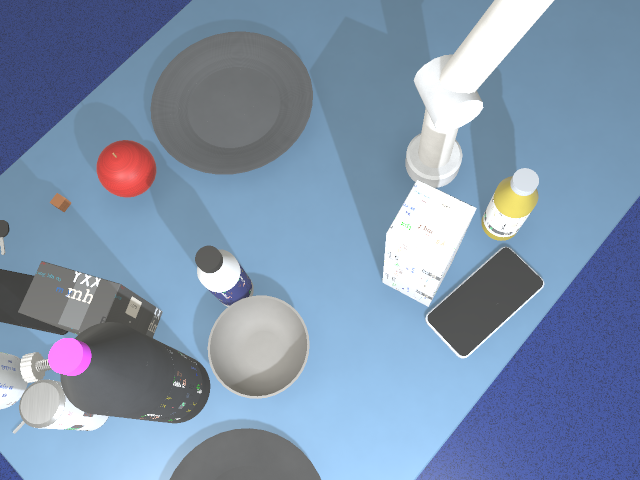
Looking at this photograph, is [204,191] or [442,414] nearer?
[442,414]

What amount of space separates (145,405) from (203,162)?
0.398 m

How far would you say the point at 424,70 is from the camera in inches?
26.88

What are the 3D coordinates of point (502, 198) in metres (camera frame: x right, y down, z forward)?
(0.223, -0.051, 0.729)

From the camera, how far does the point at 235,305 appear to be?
0.783m

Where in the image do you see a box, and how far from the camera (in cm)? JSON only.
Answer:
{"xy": [85, 301], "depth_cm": 68.3}

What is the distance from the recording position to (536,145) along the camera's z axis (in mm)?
867

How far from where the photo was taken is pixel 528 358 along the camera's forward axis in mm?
1374

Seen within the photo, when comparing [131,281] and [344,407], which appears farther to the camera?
[131,281]

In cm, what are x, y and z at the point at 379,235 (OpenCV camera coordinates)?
(8.4, -0.6, 84.1)

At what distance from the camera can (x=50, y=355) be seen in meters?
0.501

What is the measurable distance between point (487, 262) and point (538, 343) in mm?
674

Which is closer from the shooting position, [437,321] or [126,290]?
[126,290]

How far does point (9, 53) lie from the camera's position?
5.824 ft

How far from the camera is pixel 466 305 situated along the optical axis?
79.1 centimetres

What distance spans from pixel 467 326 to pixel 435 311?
0.148 ft

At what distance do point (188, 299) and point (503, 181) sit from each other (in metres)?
0.449

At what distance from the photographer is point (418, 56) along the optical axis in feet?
3.057
